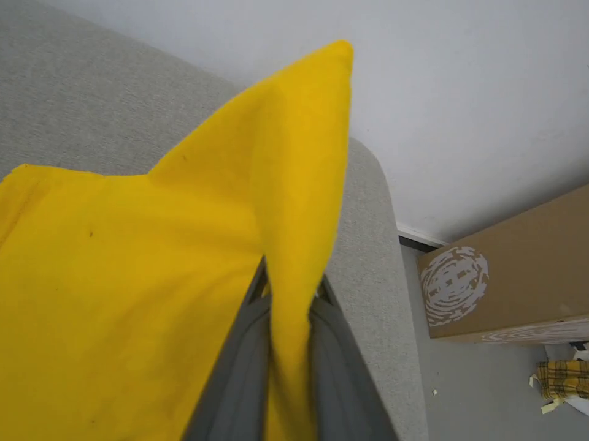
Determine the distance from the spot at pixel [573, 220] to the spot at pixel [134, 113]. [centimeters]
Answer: Around 76 cm.
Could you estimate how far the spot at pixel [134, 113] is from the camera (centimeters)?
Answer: Around 28 cm.
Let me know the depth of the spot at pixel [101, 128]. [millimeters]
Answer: Around 251 mm.
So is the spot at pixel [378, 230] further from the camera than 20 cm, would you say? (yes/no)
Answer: Yes.
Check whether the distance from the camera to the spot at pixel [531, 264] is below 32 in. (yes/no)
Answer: Yes.
